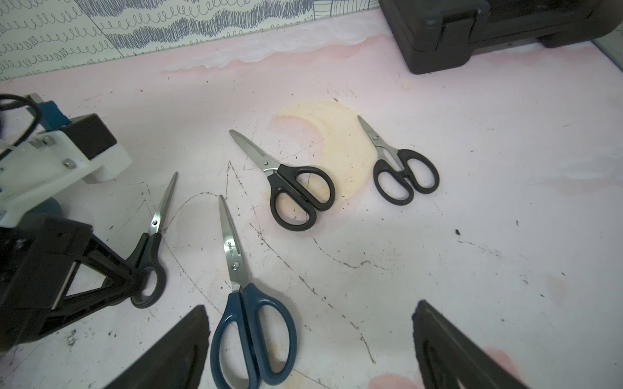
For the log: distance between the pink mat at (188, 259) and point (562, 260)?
about 31.9 centimeters
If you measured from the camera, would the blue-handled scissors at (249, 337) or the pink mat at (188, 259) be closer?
the blue-handled scissors
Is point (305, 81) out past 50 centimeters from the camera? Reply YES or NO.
NO
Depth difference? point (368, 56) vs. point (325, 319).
about 13.9 centimeters
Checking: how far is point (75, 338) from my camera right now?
about 19.9 centimeters
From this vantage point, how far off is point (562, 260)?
about 16.8 centimeters
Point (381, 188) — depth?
about 21.5 centimeters
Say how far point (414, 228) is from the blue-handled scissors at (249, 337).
about 16.3 centimeters
